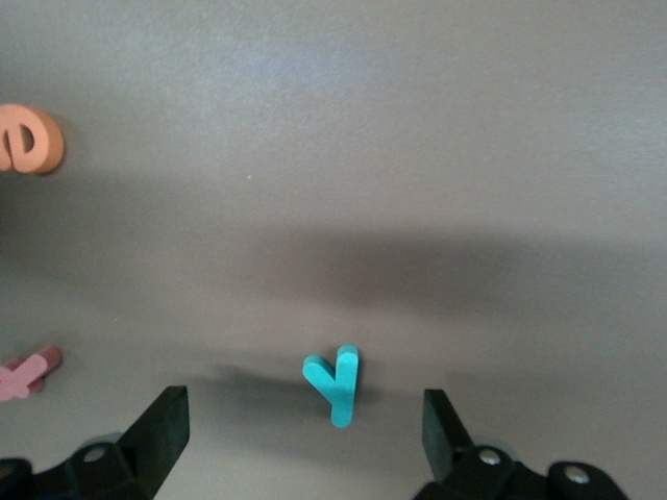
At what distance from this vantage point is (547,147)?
153 millimetres

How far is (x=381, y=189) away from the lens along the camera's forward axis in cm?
15.9

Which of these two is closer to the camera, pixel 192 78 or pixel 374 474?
pixel 192 78

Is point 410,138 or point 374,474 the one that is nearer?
point 410,138

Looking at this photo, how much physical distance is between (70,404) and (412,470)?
161 mm

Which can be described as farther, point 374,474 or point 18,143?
point 374,474

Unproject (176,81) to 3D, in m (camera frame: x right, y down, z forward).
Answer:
(-0.062, -0.066, 0.155)

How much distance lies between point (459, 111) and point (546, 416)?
13.5 cm

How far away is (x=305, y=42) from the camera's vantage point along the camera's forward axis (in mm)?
150

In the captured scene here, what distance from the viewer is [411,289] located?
167 mm

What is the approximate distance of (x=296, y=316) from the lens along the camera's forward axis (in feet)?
0.563

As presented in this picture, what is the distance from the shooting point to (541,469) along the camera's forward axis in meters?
0.180

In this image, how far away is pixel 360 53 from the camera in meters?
0.150

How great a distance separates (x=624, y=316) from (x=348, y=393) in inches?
4.67

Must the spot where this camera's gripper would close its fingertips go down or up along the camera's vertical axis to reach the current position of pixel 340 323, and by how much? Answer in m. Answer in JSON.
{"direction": "up", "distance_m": 0.029}

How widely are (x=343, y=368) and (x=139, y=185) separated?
0.368ft

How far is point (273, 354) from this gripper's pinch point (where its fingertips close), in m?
0.025

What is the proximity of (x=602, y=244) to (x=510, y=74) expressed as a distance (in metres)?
0.076

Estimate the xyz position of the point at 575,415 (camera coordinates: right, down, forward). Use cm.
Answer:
(10.5, 7.1, 17.4)

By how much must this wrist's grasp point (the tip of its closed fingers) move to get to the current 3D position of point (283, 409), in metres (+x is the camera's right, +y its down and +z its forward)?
(-0.013, 0.011, 0.017)

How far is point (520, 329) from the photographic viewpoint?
168mm

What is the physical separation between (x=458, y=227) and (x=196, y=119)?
0.112m

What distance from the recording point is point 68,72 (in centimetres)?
15.6

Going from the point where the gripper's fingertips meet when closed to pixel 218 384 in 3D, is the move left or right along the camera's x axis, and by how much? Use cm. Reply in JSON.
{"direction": "left", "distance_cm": 4.2}

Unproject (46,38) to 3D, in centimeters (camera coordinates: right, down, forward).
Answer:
(-11.2, -8.2, 15.4)
